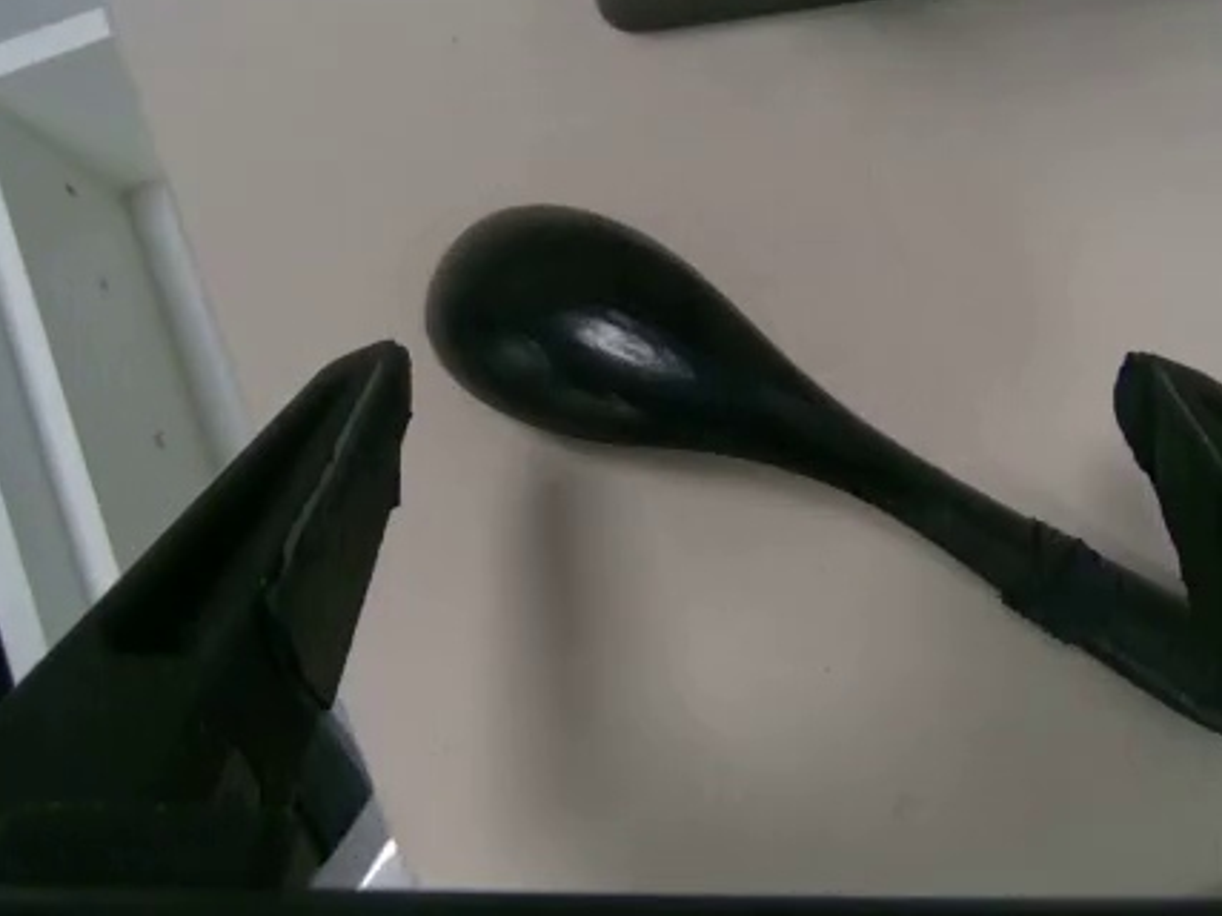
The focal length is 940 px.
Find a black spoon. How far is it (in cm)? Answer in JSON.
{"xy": [585, 333], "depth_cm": 16.2}
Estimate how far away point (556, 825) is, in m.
0.167
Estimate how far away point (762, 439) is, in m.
0.161
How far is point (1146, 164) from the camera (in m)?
0.204
